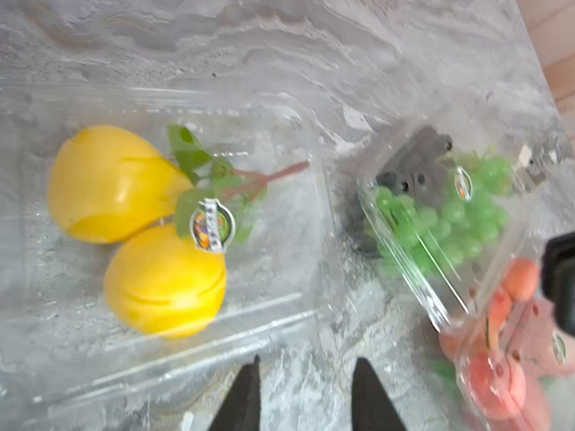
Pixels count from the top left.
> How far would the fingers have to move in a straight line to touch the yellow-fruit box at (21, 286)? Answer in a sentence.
The fingertips are 0.177 m from the yellow-fruit box at (21, 286).
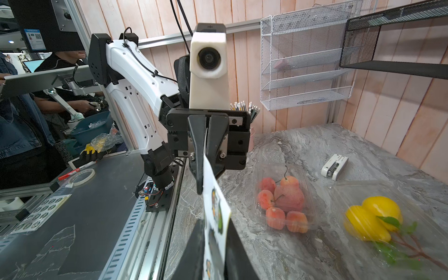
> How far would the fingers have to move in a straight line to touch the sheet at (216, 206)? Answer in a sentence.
The fingertips are 0.032 m from the sheet at (216, 206).
